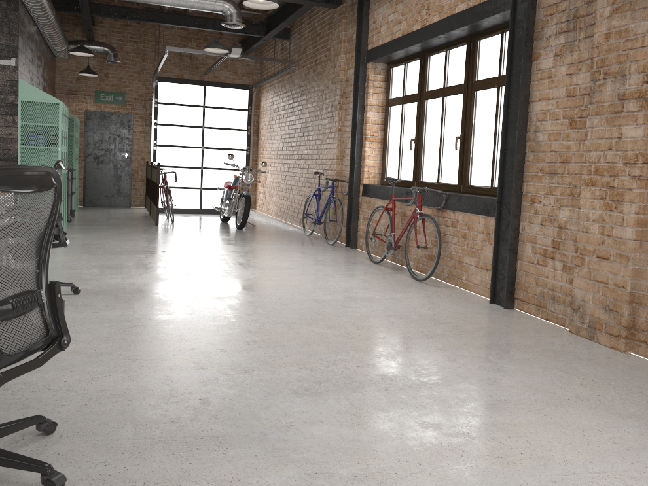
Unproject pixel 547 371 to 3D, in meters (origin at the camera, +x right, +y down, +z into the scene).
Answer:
(1.30, 0.75, 3.42)

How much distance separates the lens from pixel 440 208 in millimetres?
6014

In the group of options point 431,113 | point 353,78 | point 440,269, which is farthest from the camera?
point 353,78

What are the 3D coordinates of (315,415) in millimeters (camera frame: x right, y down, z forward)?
(-37, 780, 2671)

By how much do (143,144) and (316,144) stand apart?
5089 millimetres

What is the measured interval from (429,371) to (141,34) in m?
11.7

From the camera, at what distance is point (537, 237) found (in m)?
4.67

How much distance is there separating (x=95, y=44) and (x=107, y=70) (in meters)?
1.27

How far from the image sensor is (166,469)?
2.16m

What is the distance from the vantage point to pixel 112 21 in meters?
12.4

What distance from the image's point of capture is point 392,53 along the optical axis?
278 inches

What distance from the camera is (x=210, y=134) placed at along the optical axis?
13.4m

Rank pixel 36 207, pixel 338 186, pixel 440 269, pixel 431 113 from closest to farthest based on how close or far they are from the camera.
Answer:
pixel 36 207
pixel 440 269
pixel 431 113
pixel 338 186

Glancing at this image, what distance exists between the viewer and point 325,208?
8719 millimetres

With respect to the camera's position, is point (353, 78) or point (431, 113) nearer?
point (431, 113)

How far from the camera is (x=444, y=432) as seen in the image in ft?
8.44

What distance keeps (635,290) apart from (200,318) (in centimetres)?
295

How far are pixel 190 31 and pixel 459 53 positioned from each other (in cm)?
858

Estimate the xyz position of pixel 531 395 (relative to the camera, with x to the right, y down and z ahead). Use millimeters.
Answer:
(1074, 786, 3046)

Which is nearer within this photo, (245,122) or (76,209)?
(76,209)

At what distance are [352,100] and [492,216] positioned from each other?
3.73 meters

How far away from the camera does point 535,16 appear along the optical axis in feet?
15.3

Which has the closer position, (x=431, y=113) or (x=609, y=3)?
(x=609, y=3)
